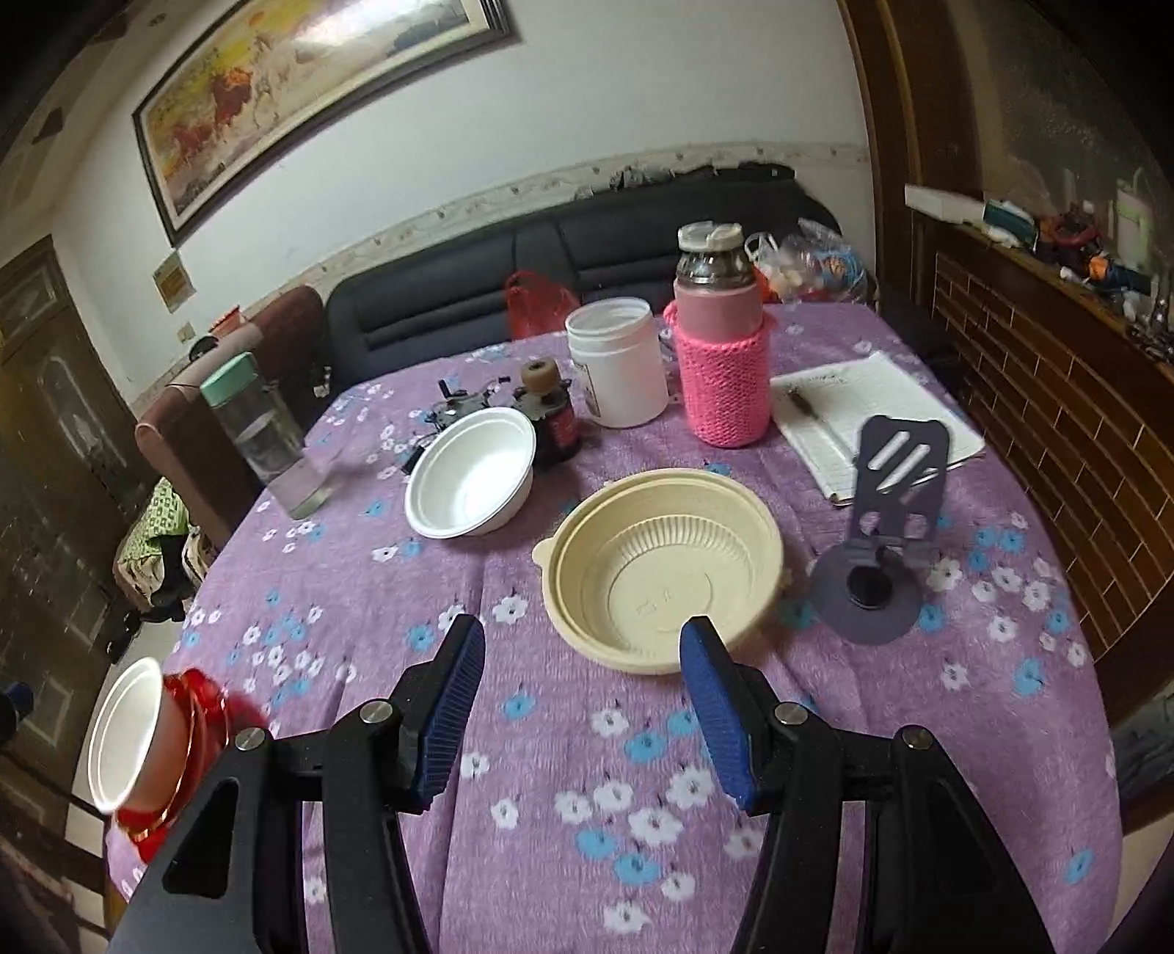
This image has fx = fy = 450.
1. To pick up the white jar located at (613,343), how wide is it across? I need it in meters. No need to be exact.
0.08 meters
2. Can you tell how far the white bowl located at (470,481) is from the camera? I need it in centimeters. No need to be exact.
41 centimeters
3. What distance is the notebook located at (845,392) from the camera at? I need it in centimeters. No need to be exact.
39 centimeters
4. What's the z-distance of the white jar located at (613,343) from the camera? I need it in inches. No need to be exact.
15 inches
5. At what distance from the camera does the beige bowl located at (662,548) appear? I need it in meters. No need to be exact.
0.33 meters
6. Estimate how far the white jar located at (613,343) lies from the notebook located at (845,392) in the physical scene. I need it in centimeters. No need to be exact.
24 centimeters
